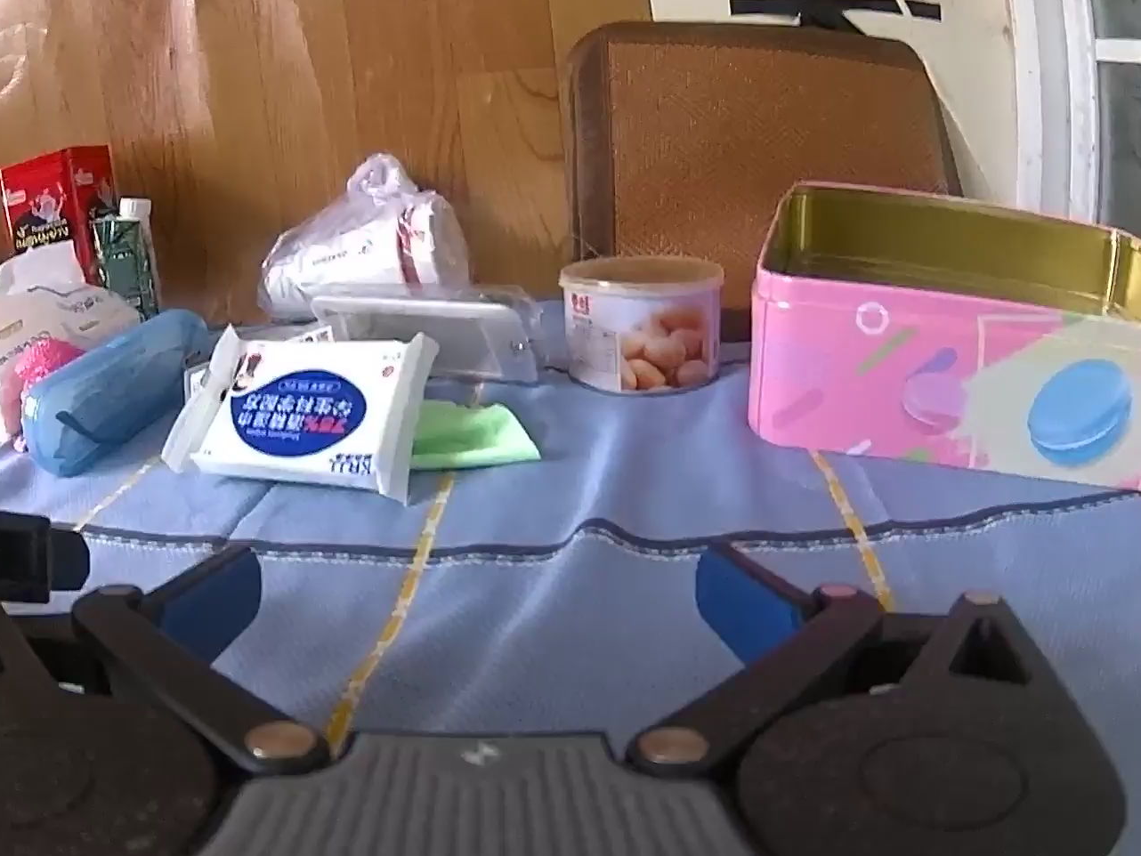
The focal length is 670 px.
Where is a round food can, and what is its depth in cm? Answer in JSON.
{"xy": [643, 317], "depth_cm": 29.4}
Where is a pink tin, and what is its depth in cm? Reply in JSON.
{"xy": [926, 329], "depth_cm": 19.9}
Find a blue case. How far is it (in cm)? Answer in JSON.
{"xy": [84, 409], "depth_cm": 29.0}
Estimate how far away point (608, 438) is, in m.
0.27
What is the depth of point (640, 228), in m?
0.51
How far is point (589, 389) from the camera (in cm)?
32.2
